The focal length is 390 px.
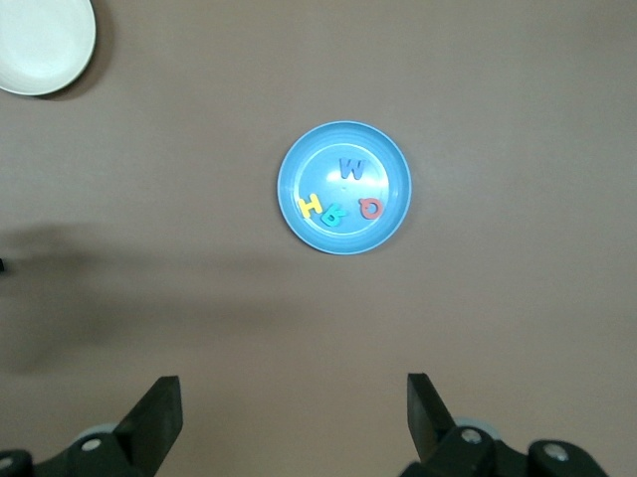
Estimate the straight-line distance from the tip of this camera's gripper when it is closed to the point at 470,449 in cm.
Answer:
8.2

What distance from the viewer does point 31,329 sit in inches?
24.40

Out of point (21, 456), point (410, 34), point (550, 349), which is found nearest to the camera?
point (21, 456)

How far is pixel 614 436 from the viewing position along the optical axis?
62.6 cm

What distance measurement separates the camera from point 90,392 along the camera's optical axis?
0.63 m

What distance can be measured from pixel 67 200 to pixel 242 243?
285 millimetres

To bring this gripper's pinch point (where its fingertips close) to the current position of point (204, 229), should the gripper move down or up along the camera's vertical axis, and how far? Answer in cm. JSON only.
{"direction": "up", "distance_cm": 7.7}

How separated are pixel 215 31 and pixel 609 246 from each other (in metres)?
0.70

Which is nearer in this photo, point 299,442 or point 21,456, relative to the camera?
point 21,456

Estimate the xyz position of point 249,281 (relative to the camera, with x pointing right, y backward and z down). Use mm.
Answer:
(-113, -610, 66)

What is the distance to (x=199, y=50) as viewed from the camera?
0.58 metres

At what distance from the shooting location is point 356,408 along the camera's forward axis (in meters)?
0.63

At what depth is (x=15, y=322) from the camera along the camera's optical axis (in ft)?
2.03

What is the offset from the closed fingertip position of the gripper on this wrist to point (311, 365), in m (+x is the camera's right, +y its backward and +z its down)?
(-0.005, -0.457, 0.142)

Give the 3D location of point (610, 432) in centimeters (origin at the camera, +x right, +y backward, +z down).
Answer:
(47.4, -62.5, 31.6)

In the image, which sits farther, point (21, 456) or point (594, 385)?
point (594, 385)

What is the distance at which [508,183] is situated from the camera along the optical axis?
59.3cm

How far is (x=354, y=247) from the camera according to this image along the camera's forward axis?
585 millimetres

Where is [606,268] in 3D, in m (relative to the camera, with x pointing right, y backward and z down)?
(0.452, -0.603, 0.045)

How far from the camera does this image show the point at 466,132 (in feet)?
1.93

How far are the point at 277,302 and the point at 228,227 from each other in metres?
0.14

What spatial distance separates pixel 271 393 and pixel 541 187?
53.9cm

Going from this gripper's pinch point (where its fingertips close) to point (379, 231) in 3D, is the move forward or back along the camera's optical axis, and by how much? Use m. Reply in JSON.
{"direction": "forward", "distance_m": 0.423}

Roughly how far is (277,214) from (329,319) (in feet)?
0.61

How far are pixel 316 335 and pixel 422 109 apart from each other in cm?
38.9

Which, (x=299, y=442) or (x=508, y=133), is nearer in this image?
(x=508, y=133)

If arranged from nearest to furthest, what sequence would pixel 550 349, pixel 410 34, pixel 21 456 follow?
pixel 21 456 < pixel 410 34 < pixel 550 349
